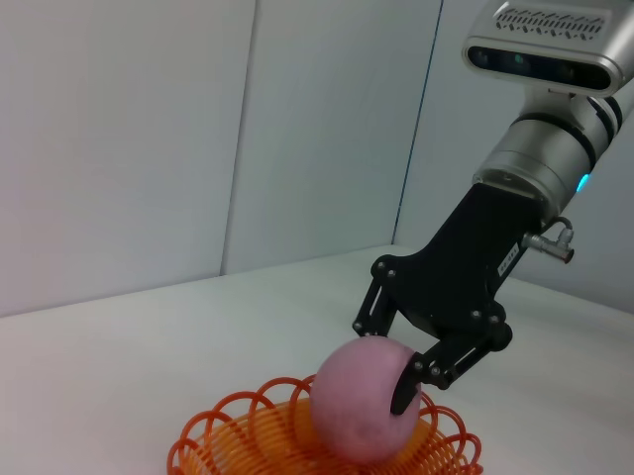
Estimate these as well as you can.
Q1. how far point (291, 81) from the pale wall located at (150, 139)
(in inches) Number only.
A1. 7.2

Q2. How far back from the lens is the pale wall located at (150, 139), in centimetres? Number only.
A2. 52.4

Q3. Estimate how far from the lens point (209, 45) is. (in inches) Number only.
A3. 21.4

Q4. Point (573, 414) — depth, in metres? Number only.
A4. 0.464

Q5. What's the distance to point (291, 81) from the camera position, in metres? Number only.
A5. 0.639

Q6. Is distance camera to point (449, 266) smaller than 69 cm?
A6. yep

